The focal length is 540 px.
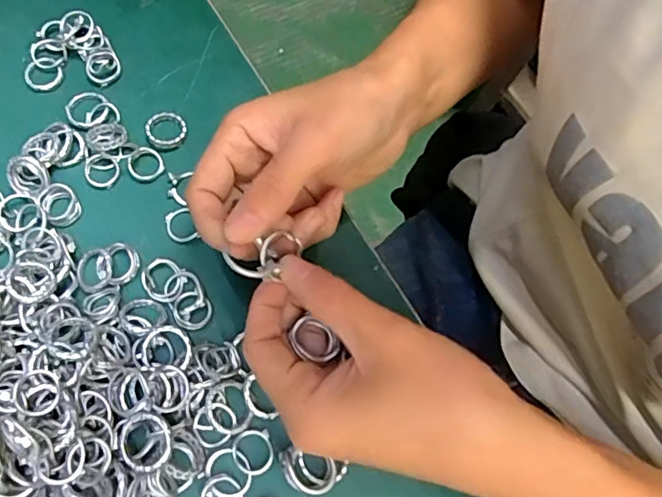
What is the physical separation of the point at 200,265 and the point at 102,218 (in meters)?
0.06

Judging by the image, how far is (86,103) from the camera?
0.30 m

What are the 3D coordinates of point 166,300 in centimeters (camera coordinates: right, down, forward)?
(-8.7, 2.7, 27.3)

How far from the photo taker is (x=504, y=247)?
0.37 m

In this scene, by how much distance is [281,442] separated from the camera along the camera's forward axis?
266mm

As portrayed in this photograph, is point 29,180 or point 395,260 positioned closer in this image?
point 29,180

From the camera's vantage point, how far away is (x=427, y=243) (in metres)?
0.45

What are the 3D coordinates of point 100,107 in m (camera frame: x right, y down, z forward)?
(-0.139, -0.085, 0.300)

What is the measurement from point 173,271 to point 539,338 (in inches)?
8.99

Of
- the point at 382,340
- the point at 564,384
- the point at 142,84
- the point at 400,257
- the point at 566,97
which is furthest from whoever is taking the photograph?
the point at 400,257

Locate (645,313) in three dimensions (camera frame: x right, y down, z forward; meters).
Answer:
(0.118, 0.024, 0.236)

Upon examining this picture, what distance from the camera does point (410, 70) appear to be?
0.848ft

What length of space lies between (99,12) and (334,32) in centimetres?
98.2

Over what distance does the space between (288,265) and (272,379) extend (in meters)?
0.05

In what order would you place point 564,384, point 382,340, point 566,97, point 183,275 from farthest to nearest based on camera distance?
point 564,384 → point 183,275 → point 566,97 → point 382,340

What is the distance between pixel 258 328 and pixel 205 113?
0.15 m

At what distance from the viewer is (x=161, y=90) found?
0.31 meters

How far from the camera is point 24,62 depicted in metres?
0.31

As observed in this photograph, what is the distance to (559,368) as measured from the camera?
354 millimetres

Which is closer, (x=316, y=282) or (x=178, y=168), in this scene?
(x=316, y=282)

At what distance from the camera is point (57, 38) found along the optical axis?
12.09 inches

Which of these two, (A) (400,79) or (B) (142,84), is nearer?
(A) (400,79)

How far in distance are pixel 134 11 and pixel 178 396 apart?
244 millimetres
